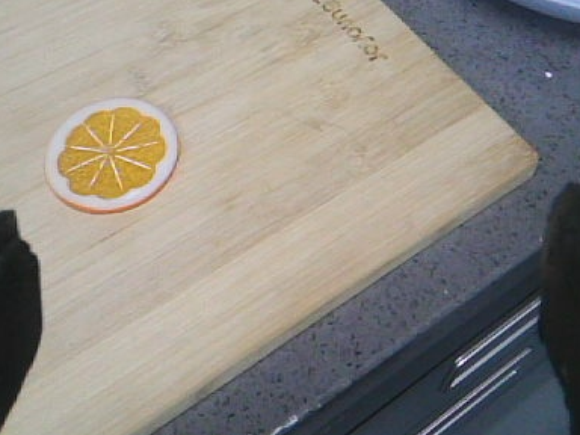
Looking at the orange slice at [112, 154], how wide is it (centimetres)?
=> 5.6 cm.
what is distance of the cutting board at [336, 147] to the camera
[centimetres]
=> 33.3 cm.
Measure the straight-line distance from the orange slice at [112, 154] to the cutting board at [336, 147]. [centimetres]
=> 9.9 cm.
